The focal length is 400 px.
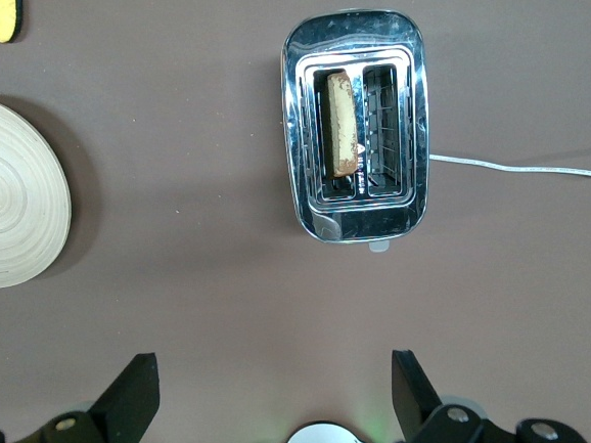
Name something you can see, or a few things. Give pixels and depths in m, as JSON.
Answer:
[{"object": "toaster", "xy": [328, 219], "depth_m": 0.445}, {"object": "toast", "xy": [341, 124], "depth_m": 0.386}]

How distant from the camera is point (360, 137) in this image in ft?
1.390

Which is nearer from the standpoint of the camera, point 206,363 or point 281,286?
point 281,286

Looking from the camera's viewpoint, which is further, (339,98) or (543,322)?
(543,322)

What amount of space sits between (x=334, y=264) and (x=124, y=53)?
1.494ft

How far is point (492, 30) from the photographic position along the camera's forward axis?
1.810ft

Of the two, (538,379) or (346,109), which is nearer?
(346,109)

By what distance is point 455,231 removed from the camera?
630 mm

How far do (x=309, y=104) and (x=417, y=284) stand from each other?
1.249 feet

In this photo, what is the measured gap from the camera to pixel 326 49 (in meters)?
0.400

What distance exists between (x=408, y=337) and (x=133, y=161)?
540 mm

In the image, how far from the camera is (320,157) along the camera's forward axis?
17.51 inches

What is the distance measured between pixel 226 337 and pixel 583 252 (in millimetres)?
611

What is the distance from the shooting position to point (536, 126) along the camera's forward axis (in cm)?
58.3

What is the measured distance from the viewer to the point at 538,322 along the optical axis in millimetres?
667

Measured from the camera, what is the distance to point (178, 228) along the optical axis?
64.7cm

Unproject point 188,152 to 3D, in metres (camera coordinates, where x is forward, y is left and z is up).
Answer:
(0.614, 0.166, 0.107)

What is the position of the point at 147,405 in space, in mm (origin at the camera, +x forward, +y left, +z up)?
(142, 53, -66)
